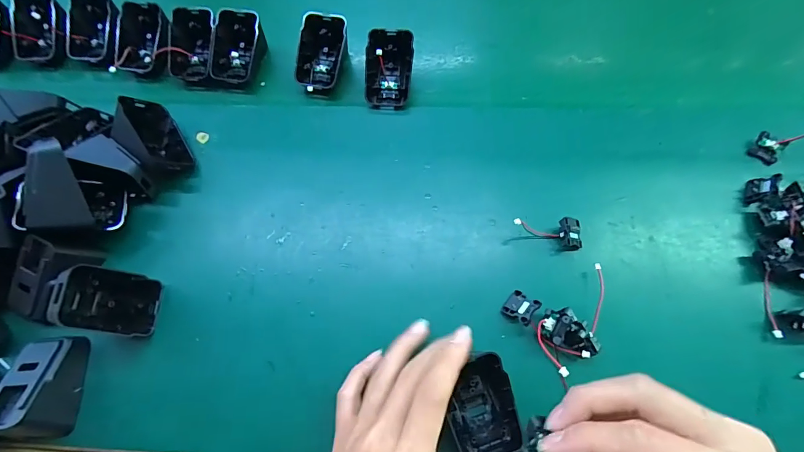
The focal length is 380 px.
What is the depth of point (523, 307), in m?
0.278
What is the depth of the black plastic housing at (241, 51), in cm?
38.1
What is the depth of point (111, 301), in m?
0.258
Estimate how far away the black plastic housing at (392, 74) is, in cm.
36.0
